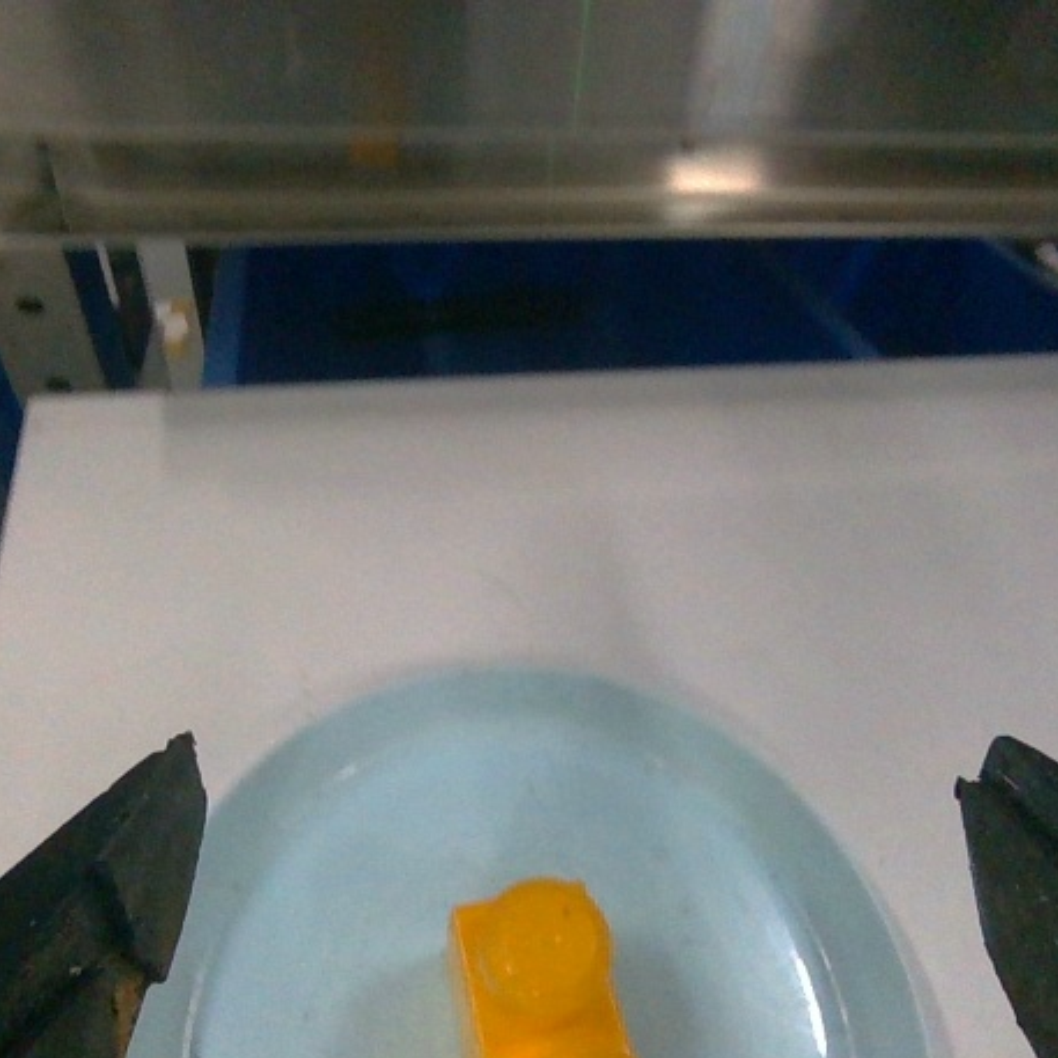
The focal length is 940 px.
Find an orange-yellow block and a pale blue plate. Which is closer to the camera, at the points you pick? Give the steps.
Orange-yellow block: pixel (529, 950), depth ≈ 17.6 cm
Pale blue plate: pixel (457, 785), depth ≈ 25.5 cm
Depths: 17.6 < 25.5
Answer: orange-yellow block
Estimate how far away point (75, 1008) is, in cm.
7.8
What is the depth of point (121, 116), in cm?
24.7
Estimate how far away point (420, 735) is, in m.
0.26
